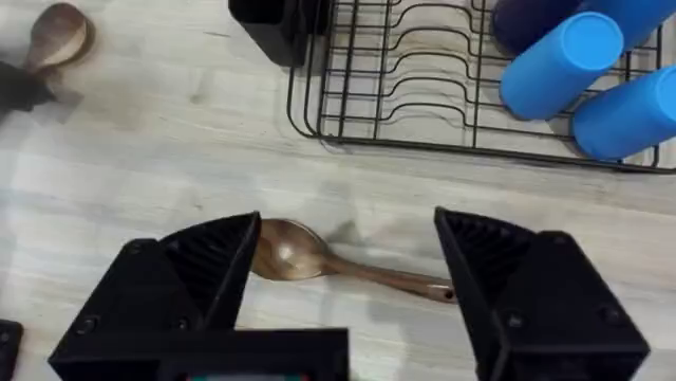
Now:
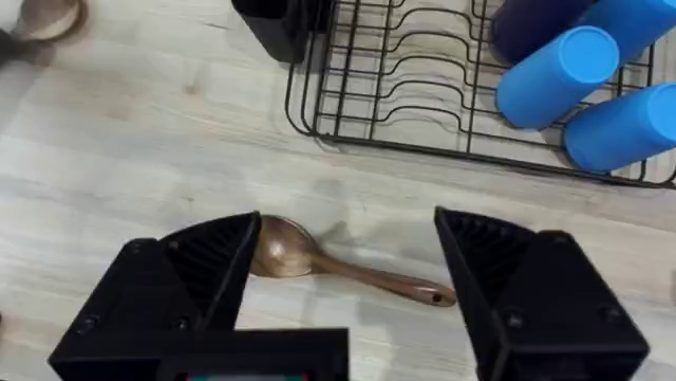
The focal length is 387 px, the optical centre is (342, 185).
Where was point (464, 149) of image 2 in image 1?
[470, 144]
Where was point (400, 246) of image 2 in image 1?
[410, 244]
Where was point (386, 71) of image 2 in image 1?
[387, 69]
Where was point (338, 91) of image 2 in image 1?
[340, 92]
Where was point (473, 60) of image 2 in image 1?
[475, 54]
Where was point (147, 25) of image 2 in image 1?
[151, 38]
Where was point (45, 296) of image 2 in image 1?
[64, 307]
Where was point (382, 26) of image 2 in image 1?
[382, 25]
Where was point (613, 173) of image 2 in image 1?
[624, 160]
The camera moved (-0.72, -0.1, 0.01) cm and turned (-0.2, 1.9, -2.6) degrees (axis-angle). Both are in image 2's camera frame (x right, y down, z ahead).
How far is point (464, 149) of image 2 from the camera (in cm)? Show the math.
Match in image 1: (470, 144)
Lens distortion: small
Without the rotation = (470, 144) rotated by (0.2, -1.9, 2.6) degrees = (458, 149)
Disparity in x = 458 - 464 = -6 px, too small to triangulate
Depth ≈ 44.3 cm
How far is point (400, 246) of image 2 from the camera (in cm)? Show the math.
Match in image 1: (410, 244)
Lens distortion: small
Without the rotation = (410, 244) rotated by (0.2, -1.9, 2.6) degrees = (394, 245)
Disparity in x = 394 - 400 = -6 px, too small to triangulate
Depth ≈ 43.3 cm
